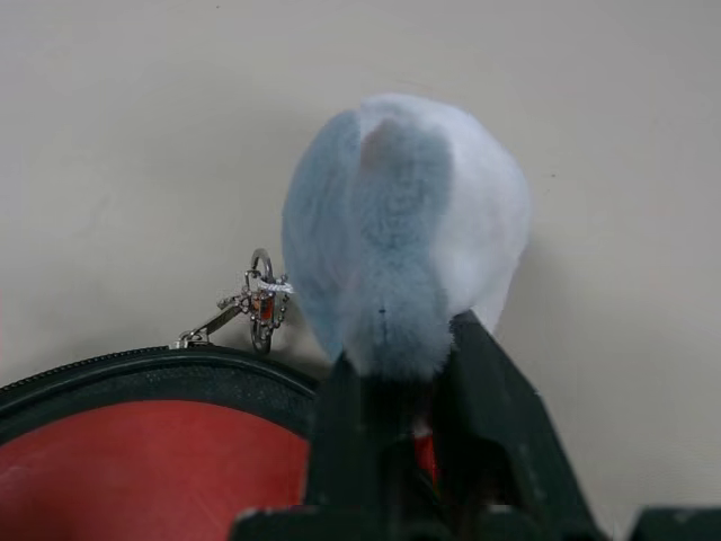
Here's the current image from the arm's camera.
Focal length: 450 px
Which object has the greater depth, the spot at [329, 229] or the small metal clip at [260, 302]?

the small metal clip at [260, 302]

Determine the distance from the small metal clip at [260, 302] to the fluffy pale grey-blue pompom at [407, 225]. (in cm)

7.8 cm

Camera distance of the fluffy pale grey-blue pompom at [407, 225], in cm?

6.7 cm

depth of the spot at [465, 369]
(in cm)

6.4 cm

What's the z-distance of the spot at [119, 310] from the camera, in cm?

14.4 cm

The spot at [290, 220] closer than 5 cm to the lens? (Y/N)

N

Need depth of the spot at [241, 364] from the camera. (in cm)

11.8 cm

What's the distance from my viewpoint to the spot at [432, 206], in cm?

6.8 cm

